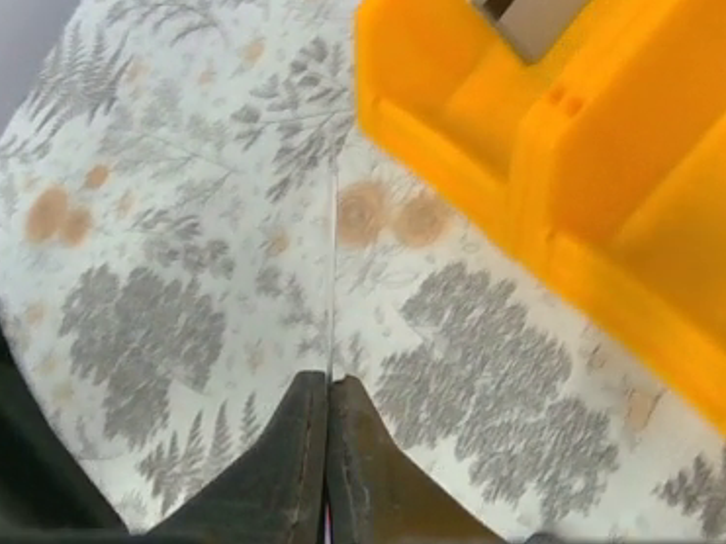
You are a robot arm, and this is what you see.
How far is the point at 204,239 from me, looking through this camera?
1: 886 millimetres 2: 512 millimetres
2
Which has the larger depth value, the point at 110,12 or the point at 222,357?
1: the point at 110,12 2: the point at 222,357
1
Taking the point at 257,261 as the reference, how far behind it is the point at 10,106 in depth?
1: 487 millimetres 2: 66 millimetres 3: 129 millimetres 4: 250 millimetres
4
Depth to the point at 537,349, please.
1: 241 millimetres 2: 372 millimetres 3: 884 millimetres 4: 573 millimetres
2
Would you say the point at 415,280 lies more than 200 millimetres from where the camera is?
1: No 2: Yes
2
